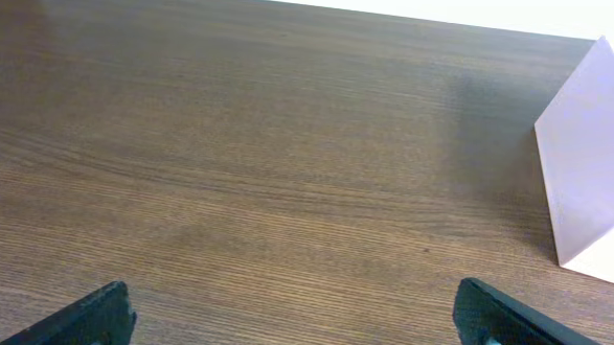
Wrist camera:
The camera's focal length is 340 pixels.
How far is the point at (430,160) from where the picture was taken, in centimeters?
I'd estimate 33cm.
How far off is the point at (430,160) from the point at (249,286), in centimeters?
Close to 21cm.
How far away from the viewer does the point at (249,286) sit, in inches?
I'd say 9in.
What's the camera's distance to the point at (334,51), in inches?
Roughly 18in.
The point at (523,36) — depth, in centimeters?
Roughly 54cm.
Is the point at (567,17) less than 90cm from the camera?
yes
